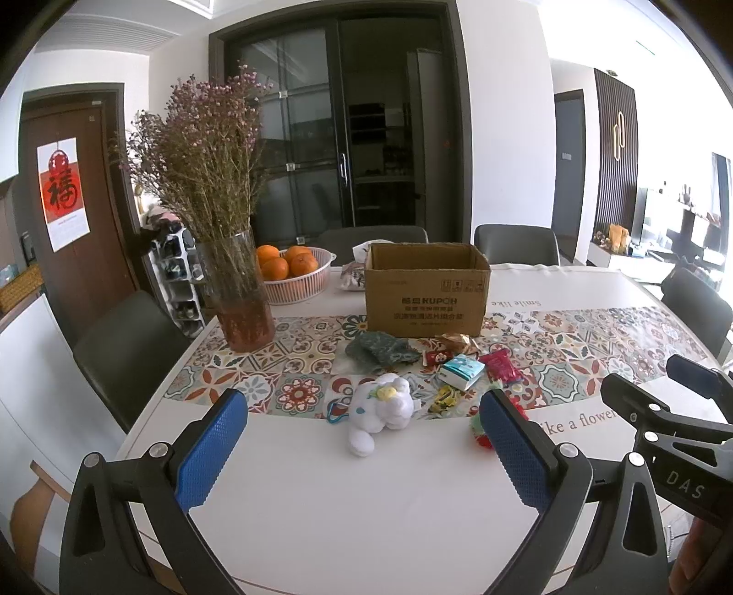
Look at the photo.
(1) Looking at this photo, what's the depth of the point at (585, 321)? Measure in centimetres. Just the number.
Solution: 55
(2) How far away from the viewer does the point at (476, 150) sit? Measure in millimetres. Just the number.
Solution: 1348
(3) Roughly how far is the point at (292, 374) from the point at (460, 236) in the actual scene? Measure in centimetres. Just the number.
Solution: 152
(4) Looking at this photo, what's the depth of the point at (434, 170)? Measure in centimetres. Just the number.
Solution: 165
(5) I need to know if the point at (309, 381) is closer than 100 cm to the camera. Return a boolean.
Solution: true
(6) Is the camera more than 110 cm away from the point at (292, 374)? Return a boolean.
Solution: false
